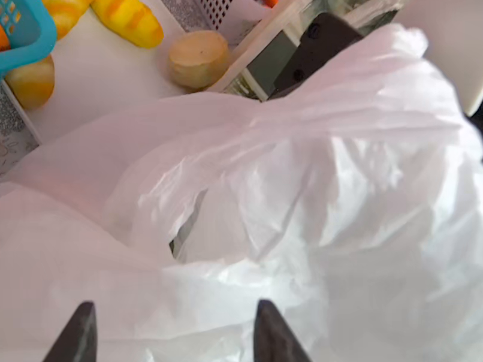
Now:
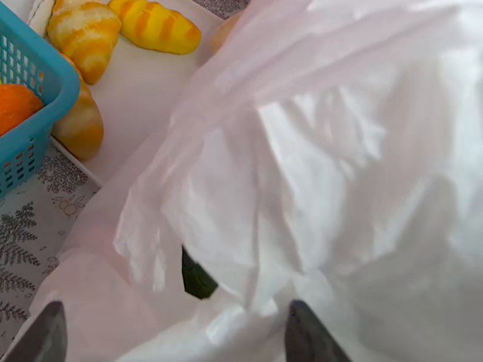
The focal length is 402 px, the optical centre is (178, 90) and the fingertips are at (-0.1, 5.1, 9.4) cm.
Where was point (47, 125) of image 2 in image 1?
[13, 66]
